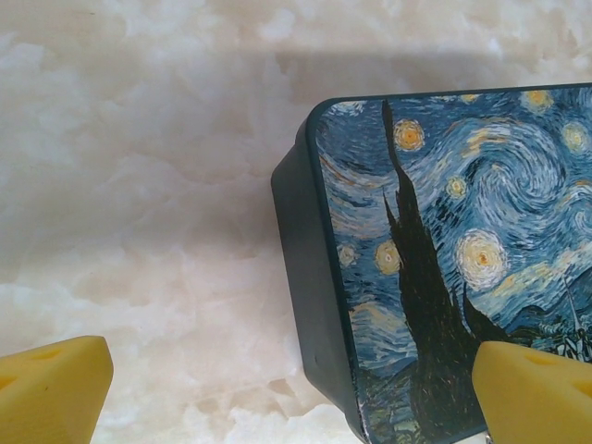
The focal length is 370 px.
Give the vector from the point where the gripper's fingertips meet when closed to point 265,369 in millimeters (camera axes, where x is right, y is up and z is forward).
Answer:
(-13, -40, 93)

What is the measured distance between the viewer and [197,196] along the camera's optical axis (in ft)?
0.619

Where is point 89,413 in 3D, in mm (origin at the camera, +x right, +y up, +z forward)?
(-48, -45, 85)

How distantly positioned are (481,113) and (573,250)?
7.0cm

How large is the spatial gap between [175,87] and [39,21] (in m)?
0.071

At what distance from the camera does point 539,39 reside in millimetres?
267

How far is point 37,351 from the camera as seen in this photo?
8.2 centimetres

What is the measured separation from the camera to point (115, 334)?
0.171 meters

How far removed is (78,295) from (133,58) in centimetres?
12.3

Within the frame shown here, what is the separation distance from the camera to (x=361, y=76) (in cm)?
22.3

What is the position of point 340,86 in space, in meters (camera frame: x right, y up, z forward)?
(0.031, 0.083, 0.219)

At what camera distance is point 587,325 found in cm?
14.9

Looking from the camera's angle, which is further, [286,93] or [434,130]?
[286,93]

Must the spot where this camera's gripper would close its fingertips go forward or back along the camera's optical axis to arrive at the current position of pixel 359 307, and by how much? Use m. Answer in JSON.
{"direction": "forward", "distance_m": 0.030}

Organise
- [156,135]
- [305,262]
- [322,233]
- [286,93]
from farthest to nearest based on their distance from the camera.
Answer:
[286,93] → [156,135] → [305,262] → [322,233]

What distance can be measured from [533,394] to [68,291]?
180 millimetres

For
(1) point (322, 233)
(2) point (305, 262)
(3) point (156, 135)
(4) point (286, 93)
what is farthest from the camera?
(4) point (286, 93)

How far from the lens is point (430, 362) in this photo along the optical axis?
128mm

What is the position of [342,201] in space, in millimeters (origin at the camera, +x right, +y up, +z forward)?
(18, 8, 127)

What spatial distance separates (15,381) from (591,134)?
22.2 cm

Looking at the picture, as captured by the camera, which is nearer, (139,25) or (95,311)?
(95,311)

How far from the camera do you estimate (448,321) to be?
0.132m

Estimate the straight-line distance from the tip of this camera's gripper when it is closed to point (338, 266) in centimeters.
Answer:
3.9

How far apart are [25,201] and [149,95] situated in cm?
7.8

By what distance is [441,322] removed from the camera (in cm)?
13.1

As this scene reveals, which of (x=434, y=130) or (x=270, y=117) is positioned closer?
(x=434, y=130)

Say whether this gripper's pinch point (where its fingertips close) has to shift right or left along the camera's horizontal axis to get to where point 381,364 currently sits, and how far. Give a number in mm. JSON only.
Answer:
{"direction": "right", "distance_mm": 30}
